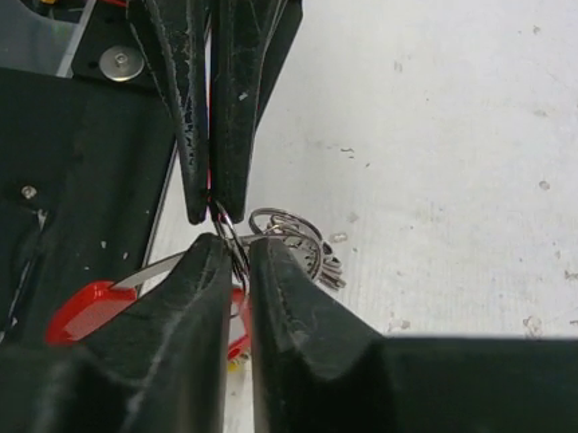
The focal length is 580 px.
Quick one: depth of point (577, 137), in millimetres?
411
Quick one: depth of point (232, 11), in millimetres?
125
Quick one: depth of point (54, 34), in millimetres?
397
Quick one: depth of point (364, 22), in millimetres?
434
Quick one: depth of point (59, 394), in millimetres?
37
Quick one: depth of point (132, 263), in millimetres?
337
